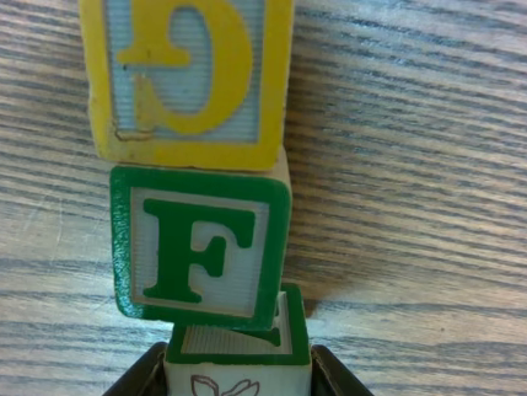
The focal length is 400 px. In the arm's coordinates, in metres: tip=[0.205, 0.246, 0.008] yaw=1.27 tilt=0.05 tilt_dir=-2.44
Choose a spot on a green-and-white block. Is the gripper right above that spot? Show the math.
Green-and-white block: at (240, 392)
Going straight down, the gripper lands at: (237, 366)
Gap right in the picture ≈ 0.001 m
Gap up in the picture ≈ 0.006 m, after correcting for the viewing angle (in raw pixels, the point is below the landing spot)
Picture right, in the arm's axes = (cos(yaw), sin(yaw)) = (cos(1.27), sin(1.27)) = (0.296, 0.955)
Picture up, in the arm's axes = (-sin(yaw), cos(yaw)) = (-0.955, 0.296)
Move = gap right × picture right + gap up × picture up = 0.001 × (0.296, 0.955) + 0.006 × (-0.955, 0.296) = (-0.005, 0.003) m
Target = tip + move = (0.205, 0.246) + (-0.005, 0.003) = (0.200, 0.249) m
Length of the move = √((-0.005)² + 0.003²) = 0.006 m
Lined up (within 0.02 m)? 0.006 < 0.02, so yes
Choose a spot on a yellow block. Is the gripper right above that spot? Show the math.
Yellow block: at (187, 79)
Going straight down, the gripper lands at: (237, 366)
Gap right in the picture ≈ -0.007 m
Gap up in the picture ≈ 0.065 m
Picture right, in the arm's axes = (cos(yaw), sin(yaw)) = (cos(1.27), sin(1.27)) = (0.296, 0.955)
Picture up, in the arm's axes = (-sin(yaw), cos(yaw)) = (-0.955, 0.296)
Move = gap right × picture right + gap up × picture up = -0.007 × (0.296, 0.955) + 0.065 × (-0.955, 0.296) = (-0.064, 0.013) m
Target = tip + move = (0.205, 0.246) + (-0.064, 0.013) = (0.141, 0.259) m
Length of the move = √((-0.064)² + 0.013²) = 0.065 m
Lined up (within 0.02 m)? 0.065 ≥ 0.02, so no
